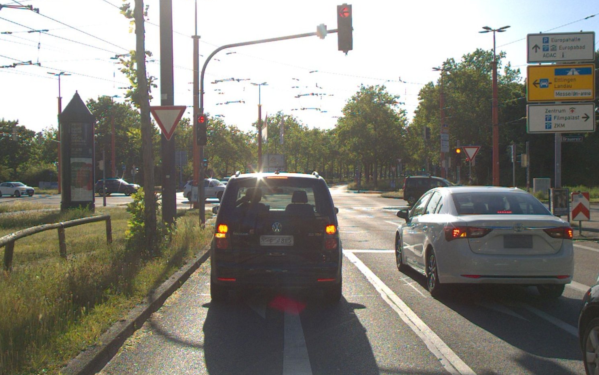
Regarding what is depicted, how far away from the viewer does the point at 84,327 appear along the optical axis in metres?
6.08

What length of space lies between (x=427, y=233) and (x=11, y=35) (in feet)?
58.6

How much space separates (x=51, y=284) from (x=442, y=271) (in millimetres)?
4936

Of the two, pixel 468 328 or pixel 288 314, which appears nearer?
pixel 468 328

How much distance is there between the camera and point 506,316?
769 cm

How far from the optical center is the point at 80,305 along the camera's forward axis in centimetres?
697

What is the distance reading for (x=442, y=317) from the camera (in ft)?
24.8

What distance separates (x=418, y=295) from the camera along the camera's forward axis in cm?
914

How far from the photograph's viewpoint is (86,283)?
7.18 metres

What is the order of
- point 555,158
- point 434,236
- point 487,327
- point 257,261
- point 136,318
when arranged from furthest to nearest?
point 555,158 → point 434,236 → point 257,261 → point 487,327 → point 136,318

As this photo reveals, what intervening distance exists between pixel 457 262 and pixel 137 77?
692 centimetres

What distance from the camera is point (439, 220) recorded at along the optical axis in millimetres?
9053

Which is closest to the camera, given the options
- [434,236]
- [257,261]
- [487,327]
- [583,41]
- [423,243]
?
[487,327]

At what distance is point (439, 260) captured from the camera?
8929mm

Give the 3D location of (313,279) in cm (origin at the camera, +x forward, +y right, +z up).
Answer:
(805, 16, -107)

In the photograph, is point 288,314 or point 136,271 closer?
point 288,314

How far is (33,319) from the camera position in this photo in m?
6.03

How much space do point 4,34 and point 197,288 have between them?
53.9 feet

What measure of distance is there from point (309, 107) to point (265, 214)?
27.1m

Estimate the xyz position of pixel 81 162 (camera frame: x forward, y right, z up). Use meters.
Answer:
(29.59, -9.96, 1.08)

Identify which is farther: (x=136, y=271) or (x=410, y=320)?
(x=136, y=271)

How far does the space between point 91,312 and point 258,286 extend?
2.15 meters

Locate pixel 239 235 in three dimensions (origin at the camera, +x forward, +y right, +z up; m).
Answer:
(8.05, -0.74, -0.56)
